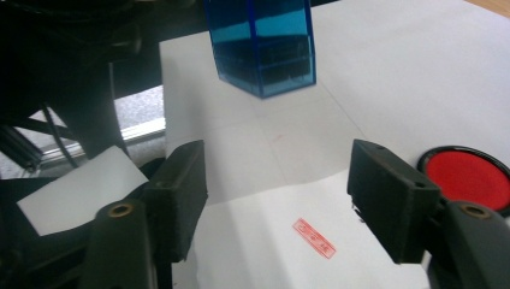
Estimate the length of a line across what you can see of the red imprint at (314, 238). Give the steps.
Actual span: about 3.5 cm
Endpoints: (297, 221), (332, 256)
Span in the image = sqrt((332 - 297)^2 + (256 - 221)^2) = 49 px
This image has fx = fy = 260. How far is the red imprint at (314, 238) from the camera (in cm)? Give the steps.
Distance from the camera = focal length * actual span / span in the image = 260 * 3.5 / 49 = 18.6 cm
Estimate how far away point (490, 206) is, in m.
0.185
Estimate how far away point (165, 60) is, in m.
0.410
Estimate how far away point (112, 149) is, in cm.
31.6
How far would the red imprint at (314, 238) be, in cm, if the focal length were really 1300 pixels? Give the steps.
Distance from the camera = focal length * actual span / span in the image = 1300 * 3.5 / 49 = 92.9 cm
